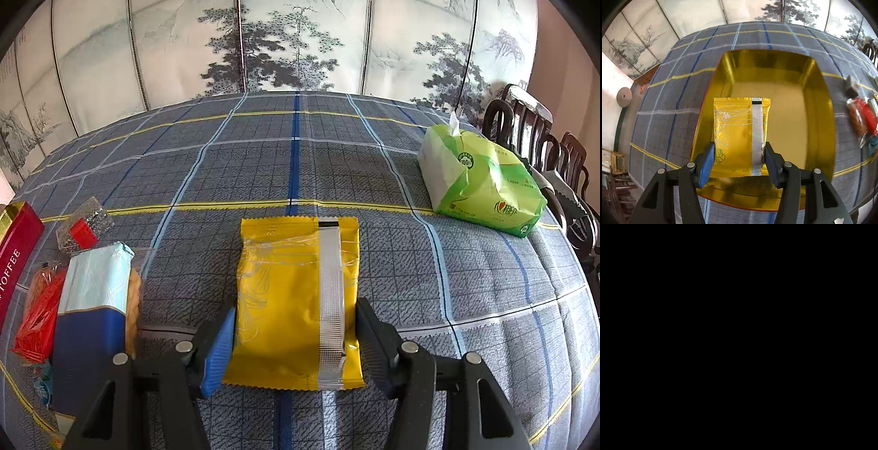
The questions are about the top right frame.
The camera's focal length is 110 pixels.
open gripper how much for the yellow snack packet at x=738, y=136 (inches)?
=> Close to 2.2 inches.
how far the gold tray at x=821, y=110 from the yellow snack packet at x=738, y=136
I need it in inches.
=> Looks like 5.4 inches.
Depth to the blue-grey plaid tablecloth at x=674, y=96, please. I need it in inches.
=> The camera is 8.7 inches from the blue-grey plaid tablecloth at x=674, y=96.
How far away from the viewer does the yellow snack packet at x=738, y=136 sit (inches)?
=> It's about 4.3 inches away.
